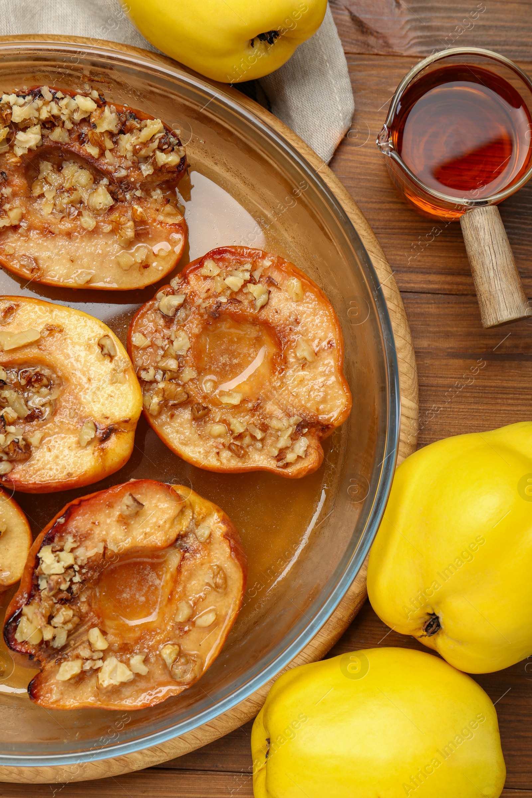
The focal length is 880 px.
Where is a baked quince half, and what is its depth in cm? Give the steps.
Pixel: (241, 365)
Opposite edges: (191, 264), (300, 476)
Size in the image = sqrt((300 - 191)^2 + (476 - 264)^2) = 238 px
Actual size ≈ 8.0 cm
Depth = focal length * actual size / size in the image = 880 * 8.0 / 238 = 29.6 cm
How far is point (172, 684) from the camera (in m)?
0.28
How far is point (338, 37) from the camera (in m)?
0.32
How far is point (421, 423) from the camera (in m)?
0.32
